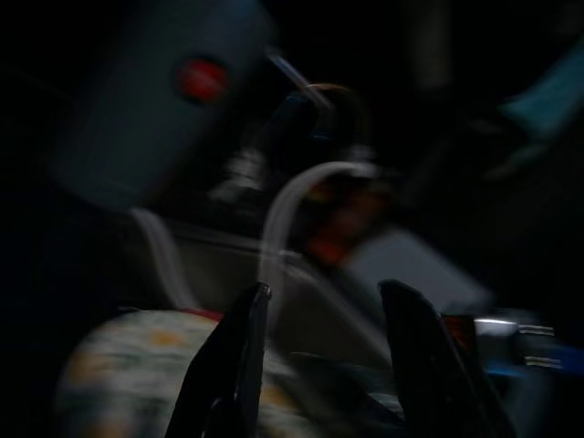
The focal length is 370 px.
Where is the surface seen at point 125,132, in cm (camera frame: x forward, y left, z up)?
(33.7, 15.4, 8.0)

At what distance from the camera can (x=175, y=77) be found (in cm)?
32.8

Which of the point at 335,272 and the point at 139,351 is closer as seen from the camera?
the point at 139,351

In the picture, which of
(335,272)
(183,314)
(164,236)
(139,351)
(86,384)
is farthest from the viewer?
(335,272)

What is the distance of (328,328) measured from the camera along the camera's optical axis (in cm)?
75.1

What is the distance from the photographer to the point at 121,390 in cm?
20.4

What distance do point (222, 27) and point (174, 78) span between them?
6.1cm

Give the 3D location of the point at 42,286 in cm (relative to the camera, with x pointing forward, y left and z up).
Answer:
(23.7, 16.1, -4.2)

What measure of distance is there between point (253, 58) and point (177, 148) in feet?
0.38

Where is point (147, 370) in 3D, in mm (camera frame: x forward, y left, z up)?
(228, 91, -92)

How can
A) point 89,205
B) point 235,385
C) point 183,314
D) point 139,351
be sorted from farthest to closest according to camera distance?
1. point 89,205
2. point 183,314
3. point 139,351
4. point 235,385

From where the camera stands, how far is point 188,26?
1.031 ft

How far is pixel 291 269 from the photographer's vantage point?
0.79m

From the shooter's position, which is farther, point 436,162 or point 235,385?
point 436,162

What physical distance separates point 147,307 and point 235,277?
346mm

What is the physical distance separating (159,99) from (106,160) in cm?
7.5

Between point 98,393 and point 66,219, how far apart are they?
18.0 cm

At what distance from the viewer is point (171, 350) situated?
0.841 ft

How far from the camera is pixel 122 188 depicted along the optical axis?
14.34 inches

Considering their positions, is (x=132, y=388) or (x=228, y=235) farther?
(x=228, y=235)

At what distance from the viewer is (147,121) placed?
33.9 centimetres

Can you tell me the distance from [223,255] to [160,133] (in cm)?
29.3

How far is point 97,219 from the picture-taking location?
35.0 centimetres
